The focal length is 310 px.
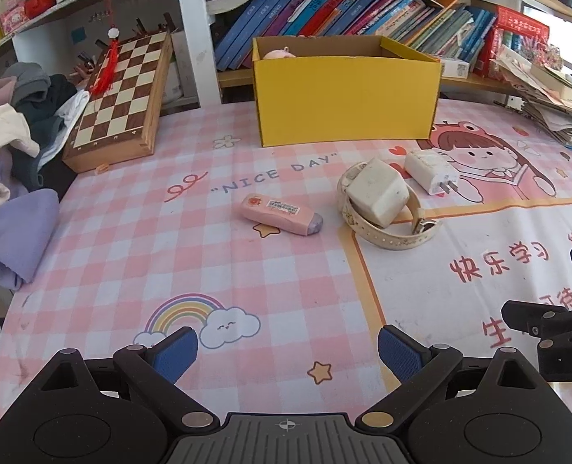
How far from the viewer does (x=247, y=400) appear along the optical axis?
0.174m

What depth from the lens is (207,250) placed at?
0.270 m

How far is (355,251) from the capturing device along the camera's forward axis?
0.258m

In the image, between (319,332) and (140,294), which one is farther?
(140,294)

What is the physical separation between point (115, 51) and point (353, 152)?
44.8cm

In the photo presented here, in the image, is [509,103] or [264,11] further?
[509,103]

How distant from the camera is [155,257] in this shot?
26.8 centimetres

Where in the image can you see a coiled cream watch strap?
[391,229]

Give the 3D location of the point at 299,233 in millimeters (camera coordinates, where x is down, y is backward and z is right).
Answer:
(1, -271, 12)

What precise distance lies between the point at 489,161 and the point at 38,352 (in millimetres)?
578

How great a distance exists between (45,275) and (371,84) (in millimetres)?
437

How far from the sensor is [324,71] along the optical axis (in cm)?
32.1

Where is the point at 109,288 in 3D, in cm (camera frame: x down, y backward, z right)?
(4.9, -24.5, -16.1)

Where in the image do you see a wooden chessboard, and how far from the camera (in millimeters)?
(121,103), 394 millimeters

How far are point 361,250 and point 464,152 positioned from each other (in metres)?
0.259

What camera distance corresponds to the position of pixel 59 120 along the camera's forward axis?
0.377 metres

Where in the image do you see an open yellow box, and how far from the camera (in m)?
(346,95), 0.347 m

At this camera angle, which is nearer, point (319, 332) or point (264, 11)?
point (319, 332)

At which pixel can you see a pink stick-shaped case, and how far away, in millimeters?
(281, 219), 271 millimeters

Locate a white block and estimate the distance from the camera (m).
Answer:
[378,198], 0.237 m

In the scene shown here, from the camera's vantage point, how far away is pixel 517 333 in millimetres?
186

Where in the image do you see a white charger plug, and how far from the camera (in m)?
(431, 172), 0.295 m
